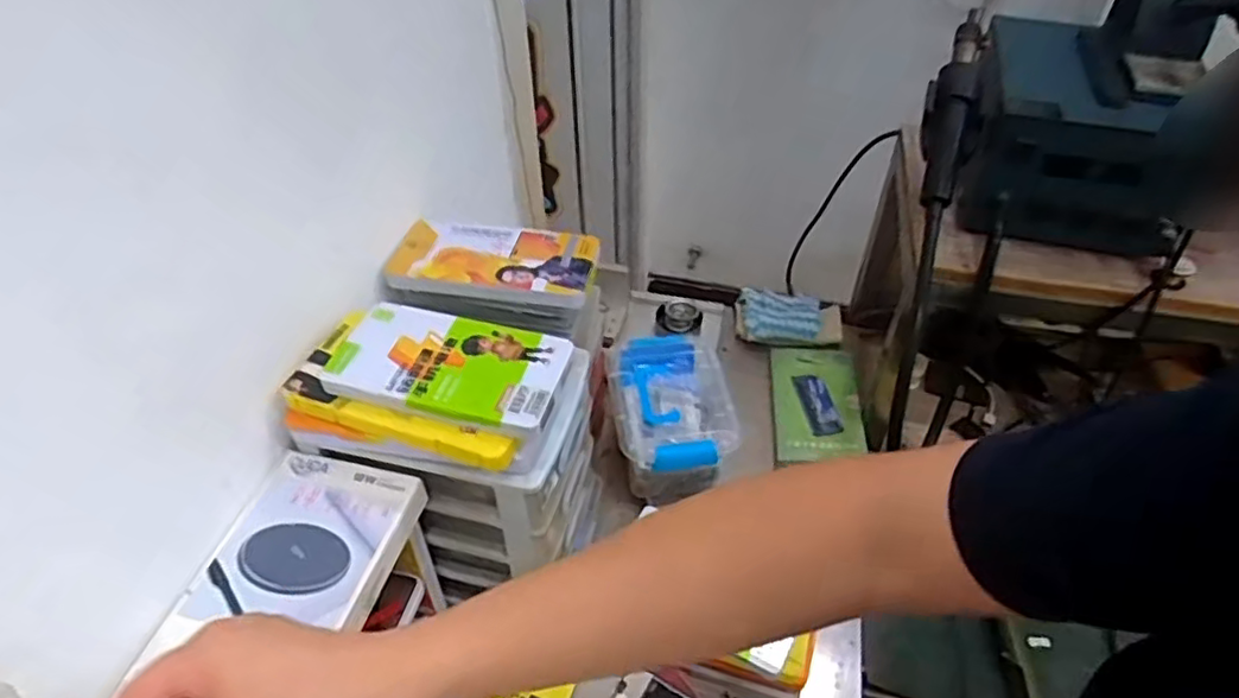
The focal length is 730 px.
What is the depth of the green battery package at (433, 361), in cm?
57.5
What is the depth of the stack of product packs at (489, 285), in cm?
73.1
